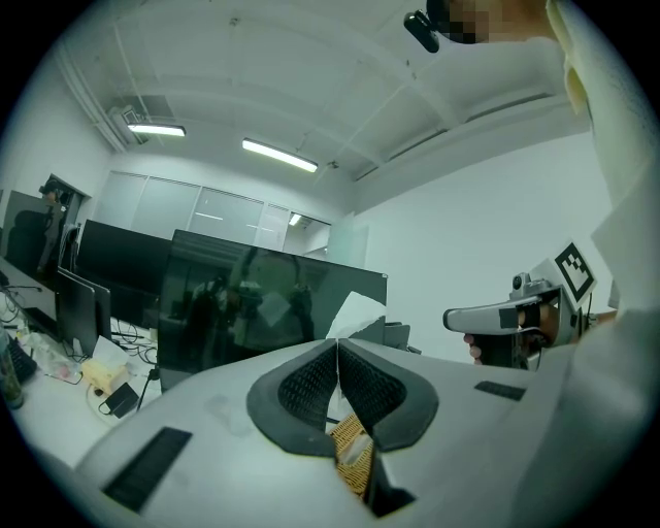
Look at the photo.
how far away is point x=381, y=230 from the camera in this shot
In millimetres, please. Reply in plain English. From the viewpoint of this photo, point x=381, y=230 is 2243 millimetres away.
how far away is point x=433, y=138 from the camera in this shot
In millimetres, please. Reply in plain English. From the viewpoint of this photo, point x=433, y=138 is 1668 millimetres away.
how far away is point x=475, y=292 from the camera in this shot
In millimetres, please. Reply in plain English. From the viewpoint of this photo, point x=475, y=292 is 1020 millimetres away.
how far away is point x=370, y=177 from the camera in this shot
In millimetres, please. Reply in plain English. From the viewpoint of this photo, point x=370, y=177 is 2857 millimetres away.
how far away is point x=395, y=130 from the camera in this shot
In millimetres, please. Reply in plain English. From the viewpoint of this photo, point x=395, y=130 is 1912 millimetres away.
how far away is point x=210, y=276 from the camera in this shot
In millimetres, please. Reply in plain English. From the viewpoint of this photo, point x=210, y=276 is 269 millimetres away.
